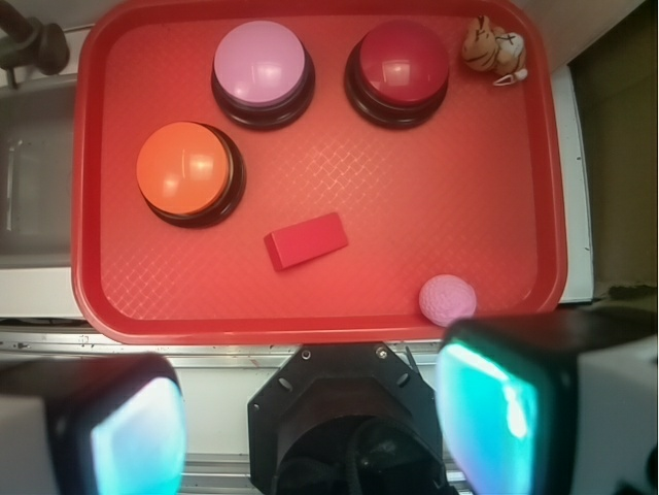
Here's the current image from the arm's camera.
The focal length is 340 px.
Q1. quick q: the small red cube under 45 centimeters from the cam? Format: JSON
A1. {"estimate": true}

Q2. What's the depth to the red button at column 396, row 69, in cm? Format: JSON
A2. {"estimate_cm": 27.2}

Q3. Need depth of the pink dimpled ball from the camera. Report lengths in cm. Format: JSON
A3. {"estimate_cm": 27.1}

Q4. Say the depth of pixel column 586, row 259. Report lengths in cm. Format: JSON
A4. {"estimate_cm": 30.5}

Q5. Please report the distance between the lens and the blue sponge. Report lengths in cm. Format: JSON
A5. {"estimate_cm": null}

